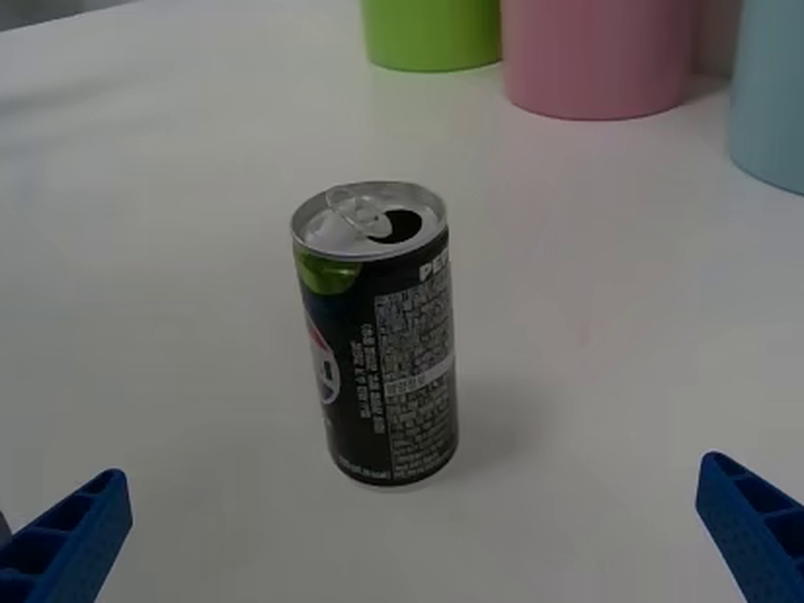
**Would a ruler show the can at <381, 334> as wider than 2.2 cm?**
yes

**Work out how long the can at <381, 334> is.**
113 mm

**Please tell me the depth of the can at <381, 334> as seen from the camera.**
249 mm

